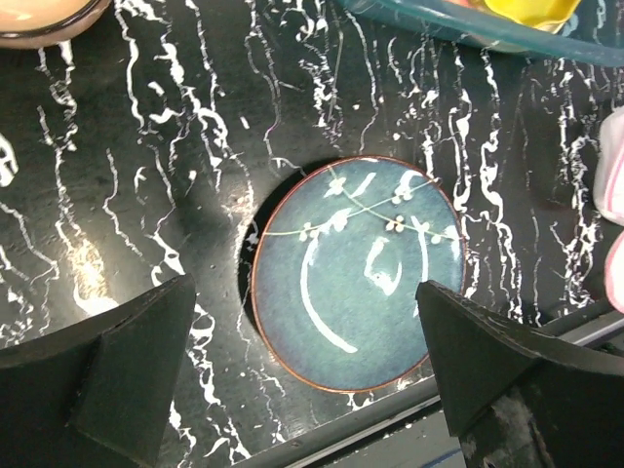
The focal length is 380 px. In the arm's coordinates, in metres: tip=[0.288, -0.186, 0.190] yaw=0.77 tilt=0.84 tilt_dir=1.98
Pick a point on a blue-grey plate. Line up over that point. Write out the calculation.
Blue-grey plate: pixel (356, 273)
Where the gripper would land: (232, 241)
Gap right in the image: about 0.112 m
Gap up in the image: about -0.033 m
Image right, in the arm's axes = (cos(yaw), sin(yaw)) = (cos(0.77), sin(0.77)) = (0.718, 0.696)
Image up, in the arm's axes = (-sin(yaw), cos(yaw)) = (-0.696, 0.718)
Move = gap right * image right + gap up * image up = 0.112 * (0.718, 0.696) + (-0.033) * (-0.696, 0.718) = (0.103, 0.054) m
Target = tip + move = (0.288, -0.186) + (0.103, 0.054) = (0.391, -0.132) m
Length of the move = sqrt(0.103^2 + 0.054^2) = 0.116 m
Lined up to begin with (within 0.02 m)? 0.116 >= 0.02, so no
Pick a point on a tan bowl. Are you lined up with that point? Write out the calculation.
Tan bowl: pixel (39, 19)
Where the gripper would land: (232, 241)
Gap right in the image: about -0.112 m
Gap up in the image: about 0.128 m
Image right, in the arm's axes = (cos(yaw), sin(yaw)) = (cos(0.77), sin(0.77)) = (0.718, 0.696)
Image up, in the arm's axes = (-sin(yaw), cos(yaw)) = (-0.696, 0.718)
Move = gap right * image right + gap up * image up = -0.112 * (0.718, 0.696) + 0.128 * (-0.696, 0.718) = (-0.170, 0.014) m
Target = tip + move = (0.288, -0.186) + (-0.170, 0.014) = (0.118, -0.172) m
Length of the move = sqrt((-0.170)^2 + 0.014^2) = 0.171 m
Lined up (within 0.02 m)? 0.171 >= 0.02, so no
